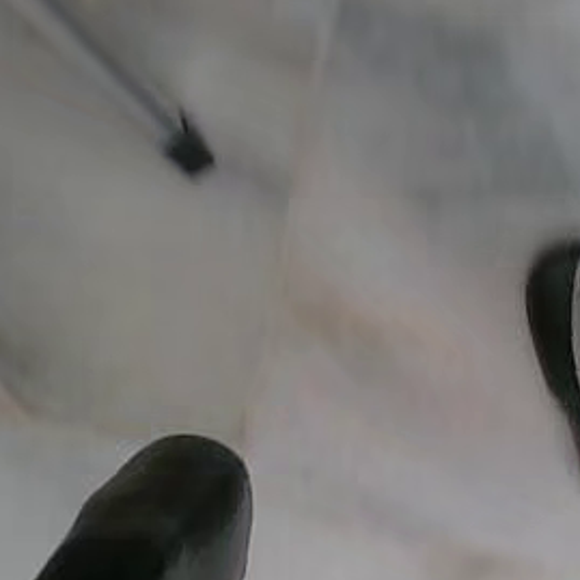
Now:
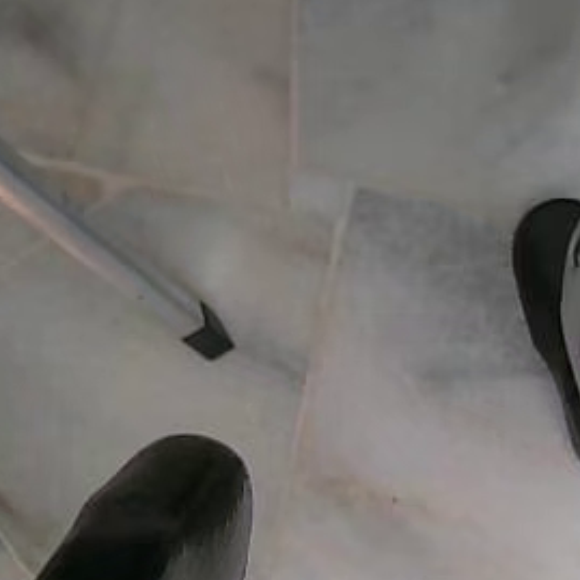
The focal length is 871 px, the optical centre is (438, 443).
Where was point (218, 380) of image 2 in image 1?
[200, 198]
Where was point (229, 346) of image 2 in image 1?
[209, 159]
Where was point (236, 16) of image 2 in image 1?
out of view
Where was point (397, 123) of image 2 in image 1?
out of view
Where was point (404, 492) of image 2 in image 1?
[390, 321]
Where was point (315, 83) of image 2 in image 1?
out of view
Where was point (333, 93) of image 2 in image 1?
out of view
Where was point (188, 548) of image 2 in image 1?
on the gripper
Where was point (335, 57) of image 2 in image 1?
out of view
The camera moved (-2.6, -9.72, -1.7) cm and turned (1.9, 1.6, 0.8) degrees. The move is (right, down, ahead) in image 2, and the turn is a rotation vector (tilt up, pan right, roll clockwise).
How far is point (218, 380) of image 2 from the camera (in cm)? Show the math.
Same point in image 1: (200, 198)
Lens distortion: small
Corrected for the turn = (200, 198) rotated by (-1.9, -1.6, -0.8) degrees = (173, 231)
Disparity in y = 231 - 380 = -149 px
Pixels from centre = 231 - 443 = -212 px
Depth = (focal length * move down - pixels from centre * move ahead) / disparity = (871 * (-9.72) - (-212) * (-1.7)) / (-149) = (-8466.12 - 360.4) / (-149) = -8826.52 / (-149) = 59.2 cm
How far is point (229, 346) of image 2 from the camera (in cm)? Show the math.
Same point in image 1: (209, 159)
Lens distortion: small
Corrected for the turn = (209, 159) rotated by (-1.9, -1.6, -0.8) degrees = (182, 192)
Disparity in y = 192 - 346 = -154 px
Pixels from centre = 192 - 443 = -251 px
Depth = (focal length * move down - pixels from centre * move ahead) / disparity = (871 * (-9.72) - (-251) * (-1.7)) / (-154) = (-8466.12 - 426.7) / (-154) = -8892.82 / (-154) = 57.7 cm
